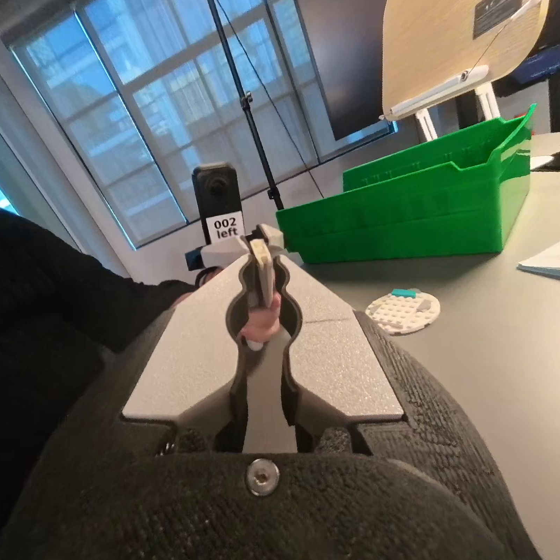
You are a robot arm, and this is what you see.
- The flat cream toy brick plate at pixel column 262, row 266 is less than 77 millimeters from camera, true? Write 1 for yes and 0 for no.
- 0
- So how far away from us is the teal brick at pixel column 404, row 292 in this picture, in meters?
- about 0.278 meters
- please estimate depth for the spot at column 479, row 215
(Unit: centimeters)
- about 28.3 centimeters
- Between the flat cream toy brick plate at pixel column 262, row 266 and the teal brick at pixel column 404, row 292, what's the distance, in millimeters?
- about 183 millimeters
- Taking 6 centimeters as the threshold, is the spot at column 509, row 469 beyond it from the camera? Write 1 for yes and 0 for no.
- 1
